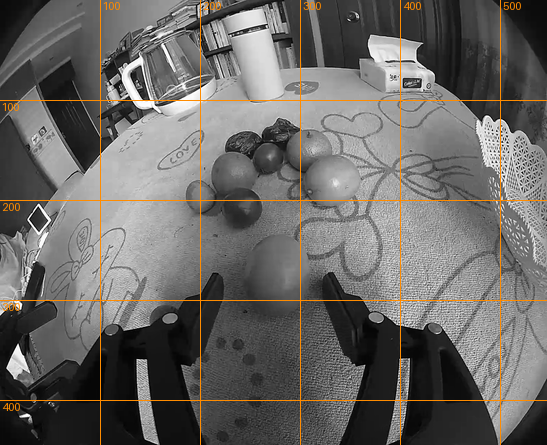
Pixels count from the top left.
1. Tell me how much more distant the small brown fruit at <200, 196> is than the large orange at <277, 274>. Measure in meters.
0.064 m.
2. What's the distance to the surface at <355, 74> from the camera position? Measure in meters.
0.328 m.
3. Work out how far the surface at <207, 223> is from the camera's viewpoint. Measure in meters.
0.169 m.
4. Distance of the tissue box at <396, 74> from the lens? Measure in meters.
0.232 m.
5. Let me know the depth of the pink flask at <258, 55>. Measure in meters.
0.237 m.
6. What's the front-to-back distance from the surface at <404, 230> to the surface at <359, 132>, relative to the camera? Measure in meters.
0.073 m.
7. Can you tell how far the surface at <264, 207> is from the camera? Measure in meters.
0.167 m.
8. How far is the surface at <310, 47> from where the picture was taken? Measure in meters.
0.841 m.
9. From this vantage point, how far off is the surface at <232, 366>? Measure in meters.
0.100 m.
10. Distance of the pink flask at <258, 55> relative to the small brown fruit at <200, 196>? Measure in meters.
0.243 m.
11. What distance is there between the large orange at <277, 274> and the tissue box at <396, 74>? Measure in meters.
0.363 m.
